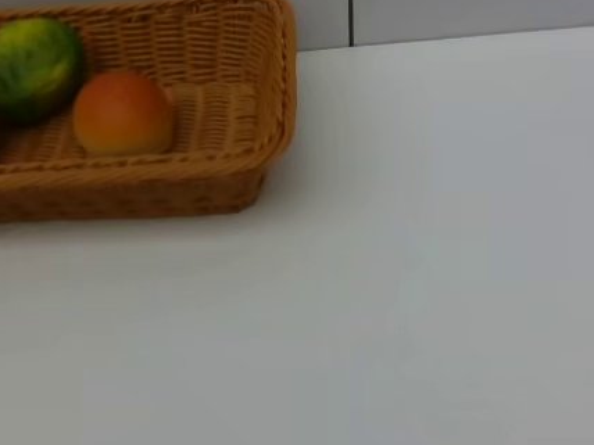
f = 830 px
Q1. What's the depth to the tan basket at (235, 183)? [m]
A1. 0.516 m.

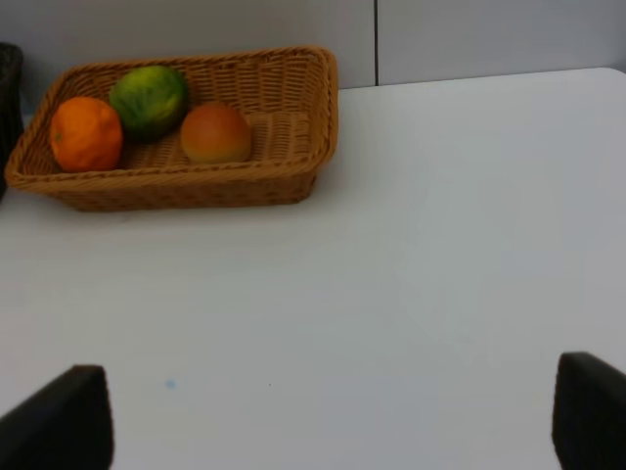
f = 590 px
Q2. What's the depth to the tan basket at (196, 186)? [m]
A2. 0.512 m.

